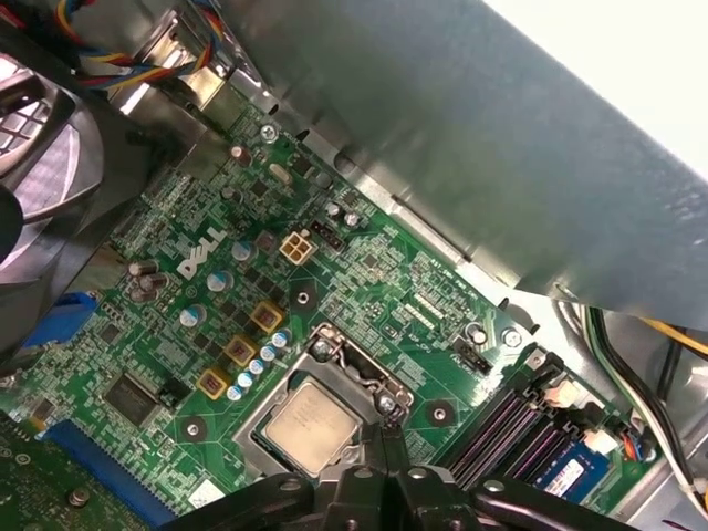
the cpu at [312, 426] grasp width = 3.2 cm
